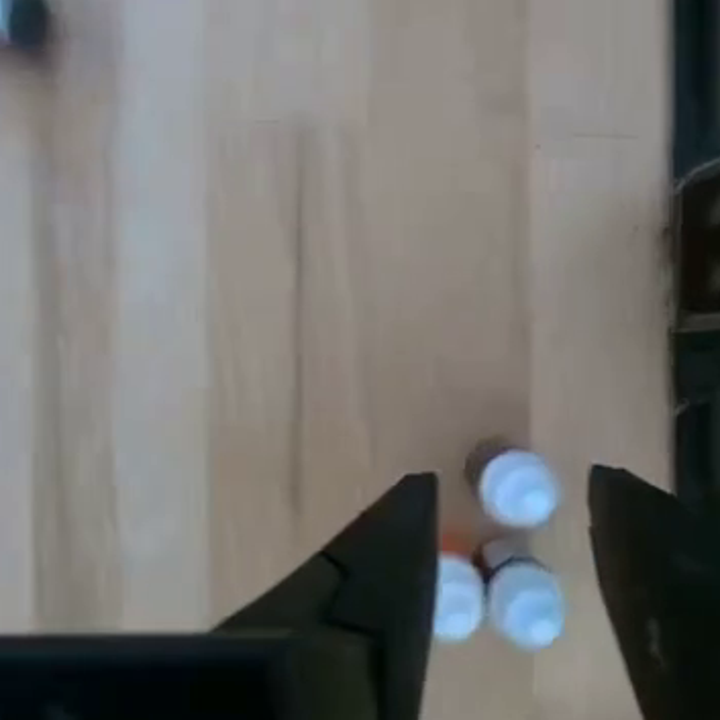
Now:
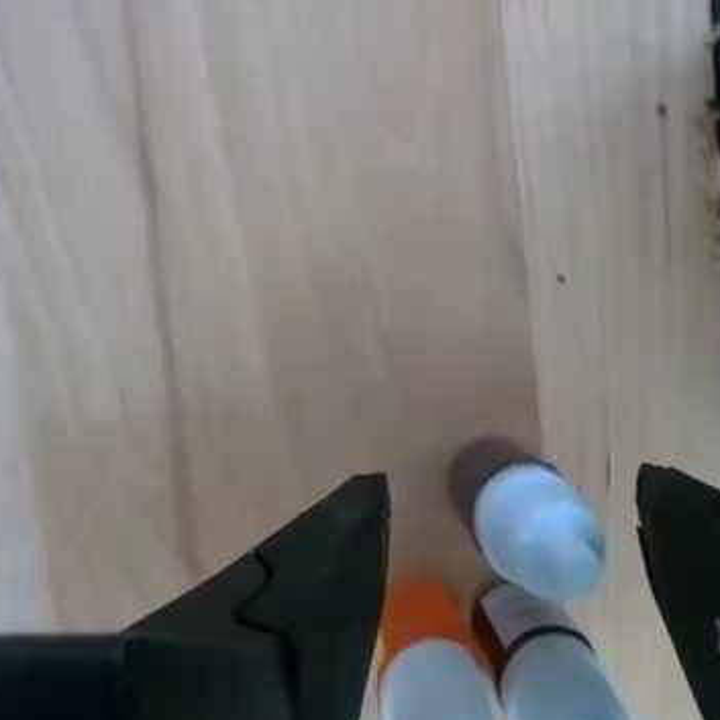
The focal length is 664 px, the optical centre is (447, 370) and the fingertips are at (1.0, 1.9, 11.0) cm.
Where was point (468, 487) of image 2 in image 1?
[477, 468]
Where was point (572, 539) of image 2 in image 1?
[541, 500]
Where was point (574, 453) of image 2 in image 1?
[551, 446]
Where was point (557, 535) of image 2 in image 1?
[532, 499]
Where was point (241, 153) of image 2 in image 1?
[357, 246]
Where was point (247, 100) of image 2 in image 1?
[365, 213]
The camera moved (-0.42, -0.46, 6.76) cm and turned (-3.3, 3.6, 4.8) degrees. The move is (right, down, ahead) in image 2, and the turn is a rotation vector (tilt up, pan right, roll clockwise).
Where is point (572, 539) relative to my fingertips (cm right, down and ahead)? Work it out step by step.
In image 1: (541, 500)
Lens distortion: small
Corrected for the turn = (541, 500) rotated by (3.3, -3.6, -4.8) degrees = (507, 454)
Disparity in y = 454 - 539 = -85 px
Pixels from centre = 454 - 370 = 84 px
Depth = (focal length * move down - pixels from centre * move ahead) / disparity = (664 * (-0.46) - 84 * 6.76) / (-85) = (-305.44 - 567.84) / (-85) = -873.28 / (-85) = 10.3 cm
Right of the camera = (x - centre x) * depth / focal length = (572 - 447) * 10.3 / 664 = 1.9 cm
Down from the camera = (y - centre y) * depth / focal length = (539 - 370) * 10.3 / 664 = 2.6 cm
From the fingertips = (right, down, depth) - fingertips = (1.9, 2.6, 10.3) - (1.0, 1.9, 11.0) = (0.9, 0.7, -0.7) cm
Between the fingers? yes
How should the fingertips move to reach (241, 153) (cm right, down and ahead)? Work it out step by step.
In image 1: (357, 246)
Lens distortion: small
Corrected for the turn = (357, 246) rotated by (3.3, -3.6, -4.8) degrees = (301, 214)
Disparity in y = 214 - 153 = 61 px
Pixels from centre = 214 - 370 = -156 px
Depth = (focal length * move down - pixels from centre * move ahead) / disparity = (664 * (-0.46) - (-156) * 6.76) / 61 = (-305.44 - (-1054.56)) / 61 = 749.12 / 61 = 12.3 cm
Right of the camera = (x - centre x) * depth / focal length = (241 - 447) * 12.3 / 664 = -3.8 cm
Down from the camera = (y - centre y) * depth / focal length = (153 - 370) * 12.3 / 664 = -4.0 cm
From the fingertips = (right, down, depth) - fingertips = (-3.8, -4.0, 12.3) - (1.0, 1.9, 11.0) = (-4.8, -5.9, 1.3) cm
Between the fingers? no
